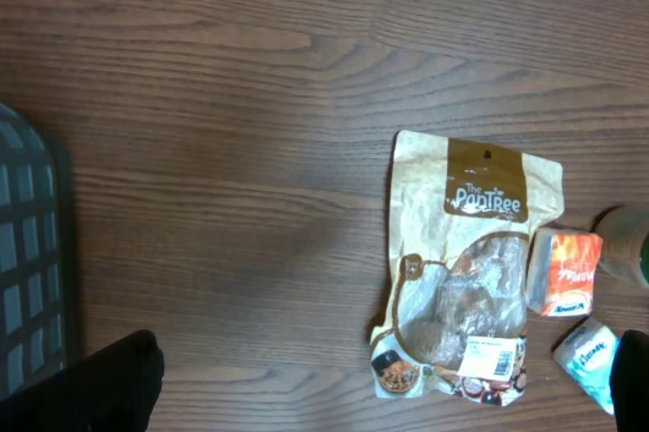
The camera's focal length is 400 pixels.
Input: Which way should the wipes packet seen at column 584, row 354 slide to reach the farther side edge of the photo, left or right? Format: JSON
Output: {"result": "left"}
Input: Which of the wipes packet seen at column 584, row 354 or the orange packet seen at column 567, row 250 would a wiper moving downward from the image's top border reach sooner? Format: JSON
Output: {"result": "the orange packet"}
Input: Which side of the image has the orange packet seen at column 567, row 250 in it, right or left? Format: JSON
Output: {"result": "right"}
